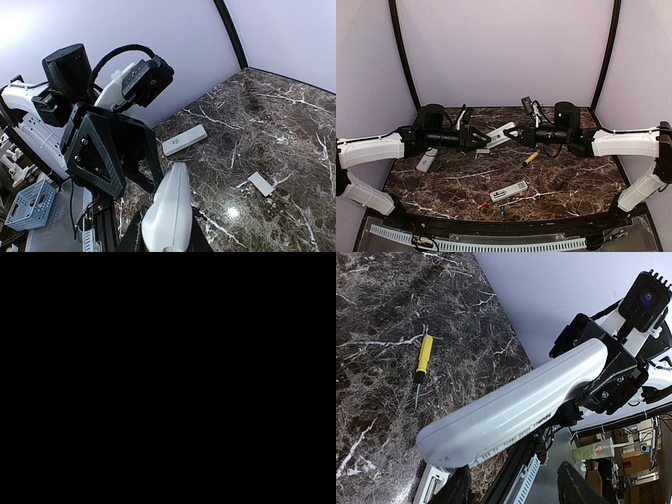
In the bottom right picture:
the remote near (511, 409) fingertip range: 36 millimetres
